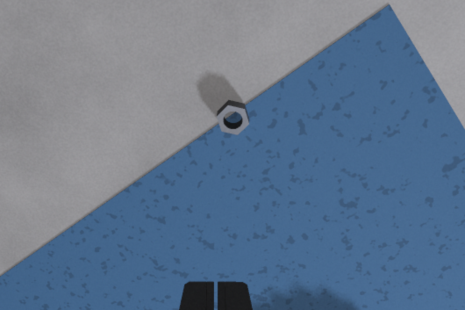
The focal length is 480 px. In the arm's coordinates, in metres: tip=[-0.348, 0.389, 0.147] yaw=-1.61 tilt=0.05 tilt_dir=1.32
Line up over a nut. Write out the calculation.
Nut: pixel (230, 126)
Where the gripper would land: (225, 160)
Offset right in the picture ≈ 0.001 m
Offset up in the picture ≈ 0.015 m
Picture right, in the arm's axes = (cos(yaw), sin(yaw)) = (cos(-1.61), sin(-1.61)) = (-0.039, -0.999)
Picture up, in the arm's axes = (-sin(yaw), cos(yaw)) = (0.999, -0.039)
Move = offset right × picture right + offset up × picture up = 0.001 × (-0.039, -0.999) + 0.015 × (0.999, -0.039) = (0.015, -0.002) m
Target = tip + move = (-0.348, 0.389) + (0.015, -0.002) = (-0.333, 0.387) m
Distance to move = √(0.015² + (-0.002)²) = 0.015 m
Lined up before the move (within 0.02 m)? 0.015 < 0.02, so yes
